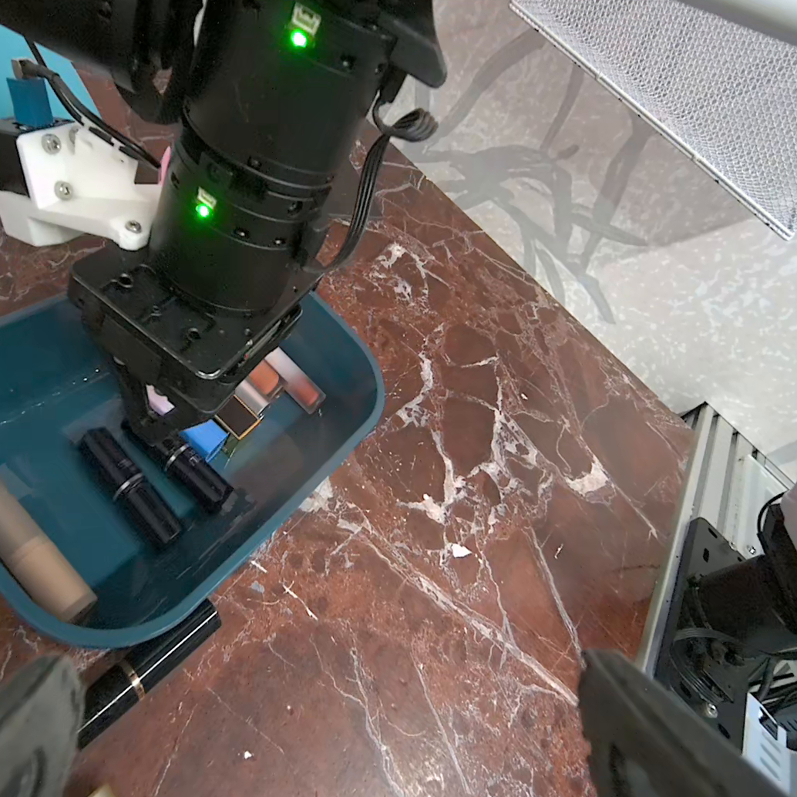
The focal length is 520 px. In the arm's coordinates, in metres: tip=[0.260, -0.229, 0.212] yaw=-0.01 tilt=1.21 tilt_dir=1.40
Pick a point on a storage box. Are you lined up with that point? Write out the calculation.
Storage box: at (149, 625)
Going straight down, the gripper lands at: (153, 785)
Offset right in the image ~ -0.021 m
Offset up in the image ~ 0.045 m
Image right, in the arm's axes = (cos(yaw), sin(yaw)) = (cos(-0.01), sin(-0.01)) = (1.000, -0.010)
Image up, in the arm's axes = (-sin(yaw), cos(yaw)) = (0.010, 1.000)
Move = offset right * image right + offset up * image up = -0.021 * (1.000, -0.010) + 0.045 * (0.010, 1.000) = (-0.021, 0.045) m
New position = tip + move = (0.260, -0.229) + (-0.021, 0.045) = (0.239, -0.184) m
Length of the move = sqrt((-0.021)**2 + 0.045**2) = 0.050 m
Lined up (within 0.02 m)? 0.050 >= 0.02, so no
